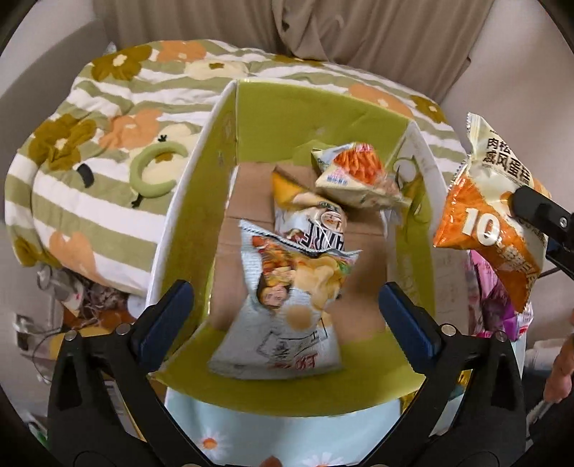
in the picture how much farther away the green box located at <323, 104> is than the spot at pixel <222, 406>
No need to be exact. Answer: 6 in
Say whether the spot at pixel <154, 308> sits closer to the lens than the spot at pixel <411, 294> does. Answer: Yes
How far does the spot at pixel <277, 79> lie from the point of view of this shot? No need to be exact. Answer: 28 in
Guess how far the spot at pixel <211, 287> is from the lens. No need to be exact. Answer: 8 in
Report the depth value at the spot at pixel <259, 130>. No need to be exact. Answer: 10 in
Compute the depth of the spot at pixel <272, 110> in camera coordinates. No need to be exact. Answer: 9 in
